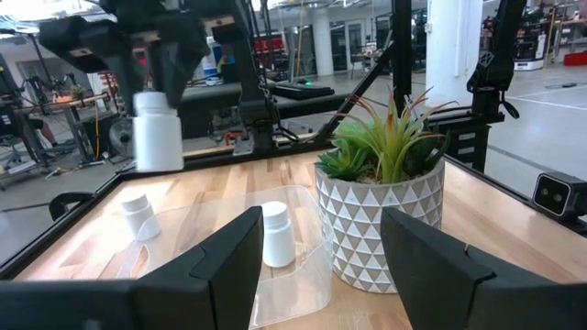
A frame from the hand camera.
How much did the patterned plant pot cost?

The photo doesn't show what the pot cost, so I can't tell.

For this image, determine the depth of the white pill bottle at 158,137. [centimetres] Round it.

27 centimetres

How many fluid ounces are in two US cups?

16 fluid ounces

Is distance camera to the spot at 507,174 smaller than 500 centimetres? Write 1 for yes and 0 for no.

1

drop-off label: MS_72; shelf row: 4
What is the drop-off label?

The drop-off label is MS_72.

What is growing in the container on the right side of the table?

It is a spiky, succulent-like plant with green and reddish leaves.

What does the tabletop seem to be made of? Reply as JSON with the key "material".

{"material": "wood"}

